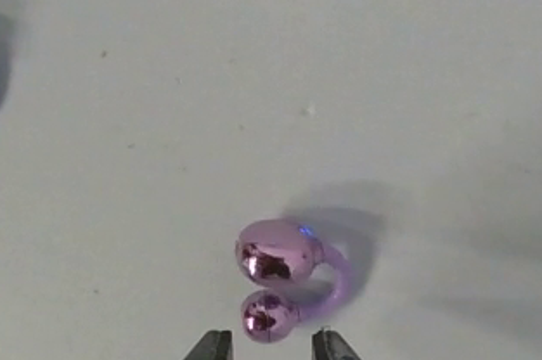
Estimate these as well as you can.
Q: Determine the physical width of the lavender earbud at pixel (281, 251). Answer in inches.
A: 0.9 in
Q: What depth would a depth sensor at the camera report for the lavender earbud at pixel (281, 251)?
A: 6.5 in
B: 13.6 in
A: A: 6.5 in
